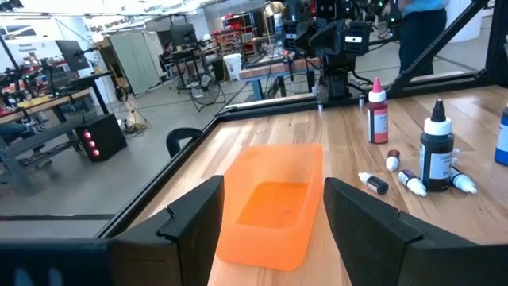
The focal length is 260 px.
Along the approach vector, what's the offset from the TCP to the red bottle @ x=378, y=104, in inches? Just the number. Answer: 13.9
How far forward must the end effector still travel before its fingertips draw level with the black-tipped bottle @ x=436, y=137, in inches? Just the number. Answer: 7.8
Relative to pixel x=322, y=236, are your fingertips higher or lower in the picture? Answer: higher
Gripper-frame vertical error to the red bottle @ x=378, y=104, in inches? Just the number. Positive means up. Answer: -1.2
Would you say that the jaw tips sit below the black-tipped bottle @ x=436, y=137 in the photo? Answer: yes
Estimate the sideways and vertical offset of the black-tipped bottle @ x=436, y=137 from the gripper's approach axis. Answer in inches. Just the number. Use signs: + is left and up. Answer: -8.2, -1.6
